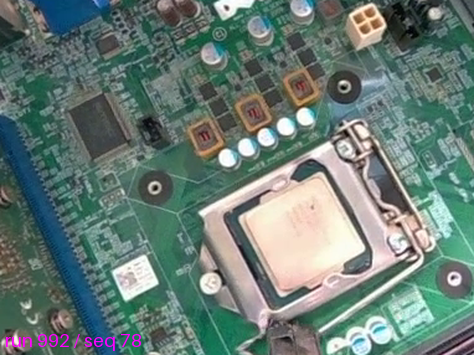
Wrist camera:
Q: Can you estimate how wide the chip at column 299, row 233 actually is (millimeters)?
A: approx. 33 mm
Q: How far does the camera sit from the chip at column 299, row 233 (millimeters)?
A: approx. 162 mm
